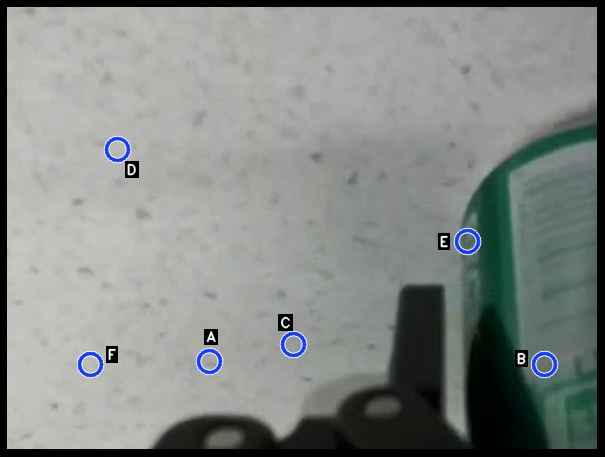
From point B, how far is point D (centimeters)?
About 8.7 centimetres.
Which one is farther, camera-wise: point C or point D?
Point C.
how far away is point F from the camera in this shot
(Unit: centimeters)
About 22.8 centimetres.
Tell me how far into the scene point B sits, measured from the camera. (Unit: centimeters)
About 13.7 centimetres.
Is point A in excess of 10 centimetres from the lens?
Yes.
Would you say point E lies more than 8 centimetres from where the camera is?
Yes.
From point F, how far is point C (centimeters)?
About 4.5 centimetres.
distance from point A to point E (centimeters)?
About 7.9 centimetres.
